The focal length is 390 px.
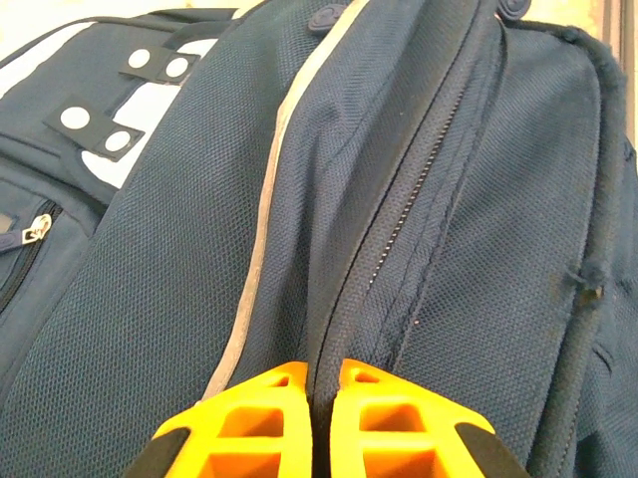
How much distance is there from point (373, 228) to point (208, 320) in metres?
0.066

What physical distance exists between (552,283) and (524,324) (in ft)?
0.049

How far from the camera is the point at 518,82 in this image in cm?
13.9

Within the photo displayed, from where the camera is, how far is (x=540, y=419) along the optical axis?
9.1cm

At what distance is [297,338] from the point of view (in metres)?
0.110

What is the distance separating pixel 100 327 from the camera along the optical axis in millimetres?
127

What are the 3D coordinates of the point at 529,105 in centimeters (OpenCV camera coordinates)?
(7.5, -4.7, 13.5)

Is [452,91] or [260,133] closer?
[452,91]

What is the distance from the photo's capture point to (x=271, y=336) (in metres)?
0.111

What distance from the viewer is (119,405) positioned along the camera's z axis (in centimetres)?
11.9

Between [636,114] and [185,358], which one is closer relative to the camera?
[185,358]

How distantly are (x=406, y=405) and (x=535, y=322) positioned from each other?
0.049 m

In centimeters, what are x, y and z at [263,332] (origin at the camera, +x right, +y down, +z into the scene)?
(-1.5, 2.6, 11.1)

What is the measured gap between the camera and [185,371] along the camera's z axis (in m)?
0.120

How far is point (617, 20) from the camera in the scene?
412 mm

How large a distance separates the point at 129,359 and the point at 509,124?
147 millimetres

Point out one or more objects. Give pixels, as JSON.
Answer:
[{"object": "zip", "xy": [399, 224]}]

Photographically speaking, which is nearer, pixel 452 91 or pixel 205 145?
pixel 452 91
